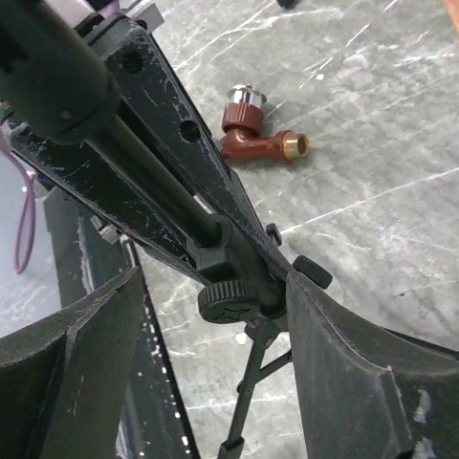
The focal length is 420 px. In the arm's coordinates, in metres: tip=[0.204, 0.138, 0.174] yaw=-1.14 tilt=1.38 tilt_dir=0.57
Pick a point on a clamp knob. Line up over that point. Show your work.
Clamp knob: pixel (230, 298)
Spot straight below the gripper: (212, 279)
Error right in the picture ≈ 0.009 m
Error up in the picture ≈ -0.009 m
Picture right, in the arm's axes = (cos(yaw), sin(yaw)) = (cos(-1.14), sin(-1.14)) = (0.418, -0.909)
Picture up, in the arm's axes = (-sin(yaw), cos(yaw)) = (0.909, 0.418)
Move = error right · picture right + error up · picture up = 0.009 · (0.418, -0.909) + (-0.009) · (0.909, 0.418) = (-0.004, -0.012) m
Target = tip + move = (0.204, 0.138) + (-0.004, -0.012) = (0.200, 0.126) m
Length of the move = √((-0.004)² + (-0.012)²) = 0.013 m
Lined up already (within 0.02 m)? 0.013 < 0.02, so yes
